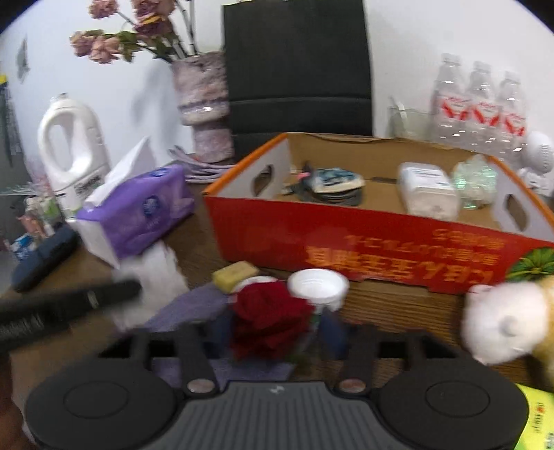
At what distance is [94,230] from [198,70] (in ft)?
1.194

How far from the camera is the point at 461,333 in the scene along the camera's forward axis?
0.140 metres

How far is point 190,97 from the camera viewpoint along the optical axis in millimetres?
422

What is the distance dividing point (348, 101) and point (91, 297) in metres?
0.397

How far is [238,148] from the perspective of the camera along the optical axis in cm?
45.2

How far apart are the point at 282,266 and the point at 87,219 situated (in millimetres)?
220

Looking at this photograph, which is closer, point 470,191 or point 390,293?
point 390,293

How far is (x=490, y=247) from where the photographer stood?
5.52 inches

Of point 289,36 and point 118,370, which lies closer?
point 118,370

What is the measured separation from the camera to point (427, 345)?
0.245ft

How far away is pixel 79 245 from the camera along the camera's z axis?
1.036 ft

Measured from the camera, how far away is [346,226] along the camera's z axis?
0.175m

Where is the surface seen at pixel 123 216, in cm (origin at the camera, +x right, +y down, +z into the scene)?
(-16.6, -3.5, 23.8)

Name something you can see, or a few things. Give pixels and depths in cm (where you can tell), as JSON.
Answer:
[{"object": "plush toy", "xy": [502, 325]}, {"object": "orange cardboard box", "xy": [381, 243], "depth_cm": 17.4}, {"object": "red fabric rose", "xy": [270, 317], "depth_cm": 13.0}]

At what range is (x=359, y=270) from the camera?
199 mm

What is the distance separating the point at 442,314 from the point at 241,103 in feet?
1.423

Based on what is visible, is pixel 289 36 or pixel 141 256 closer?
pixel 141 256

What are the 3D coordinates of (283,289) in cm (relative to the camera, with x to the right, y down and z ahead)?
(0.2, 2.3, 14.1)
